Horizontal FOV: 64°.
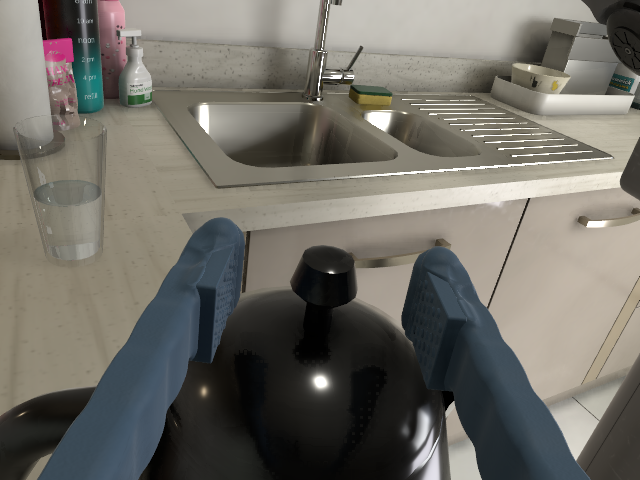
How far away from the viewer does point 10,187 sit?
66.3 centimetres

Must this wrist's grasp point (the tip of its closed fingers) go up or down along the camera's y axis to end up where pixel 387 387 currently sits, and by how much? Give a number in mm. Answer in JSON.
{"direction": "down", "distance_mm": 38}

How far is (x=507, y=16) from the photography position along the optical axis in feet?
5.030

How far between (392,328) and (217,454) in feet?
0.276

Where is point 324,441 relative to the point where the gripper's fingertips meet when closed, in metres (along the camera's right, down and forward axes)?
(-0.001, 0.050, -0.016)

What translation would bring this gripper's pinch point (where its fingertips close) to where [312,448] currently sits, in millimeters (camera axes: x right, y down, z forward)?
(-4, 51, -18)

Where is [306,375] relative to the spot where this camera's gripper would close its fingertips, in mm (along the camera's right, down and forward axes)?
(-6, 32, -4)

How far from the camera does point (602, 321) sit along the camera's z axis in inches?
58.07

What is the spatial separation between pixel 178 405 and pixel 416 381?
3.32 inches

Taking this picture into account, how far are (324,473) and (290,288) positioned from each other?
0.087m

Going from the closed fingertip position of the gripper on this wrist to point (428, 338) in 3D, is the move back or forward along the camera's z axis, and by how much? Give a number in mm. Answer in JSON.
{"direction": "back", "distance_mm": 25}

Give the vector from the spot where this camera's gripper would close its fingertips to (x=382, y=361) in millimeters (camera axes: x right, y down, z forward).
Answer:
(20, 30, 8)

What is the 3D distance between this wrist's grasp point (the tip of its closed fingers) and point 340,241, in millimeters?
665

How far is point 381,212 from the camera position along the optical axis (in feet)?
2.735

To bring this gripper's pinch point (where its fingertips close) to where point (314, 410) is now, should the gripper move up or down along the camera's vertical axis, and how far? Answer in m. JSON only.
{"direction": "down", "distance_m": 0.041}

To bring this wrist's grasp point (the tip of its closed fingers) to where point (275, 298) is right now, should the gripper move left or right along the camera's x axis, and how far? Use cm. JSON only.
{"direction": "left", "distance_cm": 2.0}

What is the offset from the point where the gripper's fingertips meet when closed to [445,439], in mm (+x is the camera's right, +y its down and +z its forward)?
(45, 62, 17)

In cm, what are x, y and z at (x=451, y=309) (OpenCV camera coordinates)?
(3.7, 1.9, 14.3)

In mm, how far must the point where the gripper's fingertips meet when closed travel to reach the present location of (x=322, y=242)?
647

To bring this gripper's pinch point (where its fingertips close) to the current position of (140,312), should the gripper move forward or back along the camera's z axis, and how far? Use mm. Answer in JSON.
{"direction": "forward", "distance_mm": 313}
